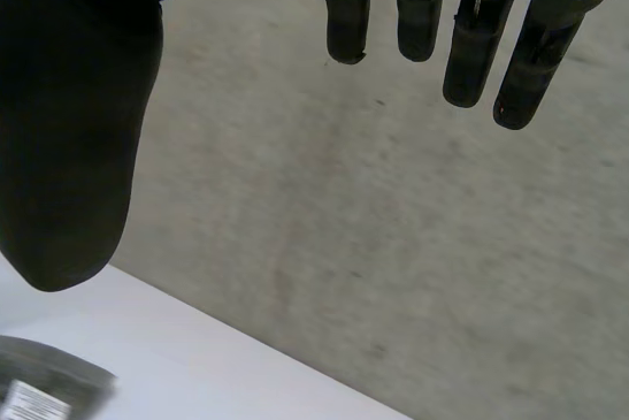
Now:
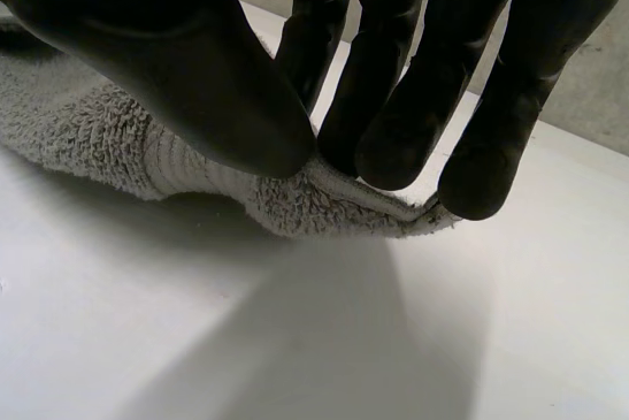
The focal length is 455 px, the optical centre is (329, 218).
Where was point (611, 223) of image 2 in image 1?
out of view
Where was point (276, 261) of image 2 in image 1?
out of view
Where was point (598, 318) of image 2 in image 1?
out of view
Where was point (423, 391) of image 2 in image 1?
out of view
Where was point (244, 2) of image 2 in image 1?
[192, 307]
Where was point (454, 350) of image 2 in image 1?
out of view
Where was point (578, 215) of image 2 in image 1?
out of view
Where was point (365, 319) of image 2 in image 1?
out of view
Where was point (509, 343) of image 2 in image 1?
out of view
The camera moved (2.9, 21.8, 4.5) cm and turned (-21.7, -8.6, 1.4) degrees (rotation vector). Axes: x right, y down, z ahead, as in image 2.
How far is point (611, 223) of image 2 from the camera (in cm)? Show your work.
In image 1: out of view, so can't triangulate
Estimated depth: about 44.4 cm
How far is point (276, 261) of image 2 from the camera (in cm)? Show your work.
In image 1: out of view, so can't triangulate
Estimated depth: about 29.0 cm
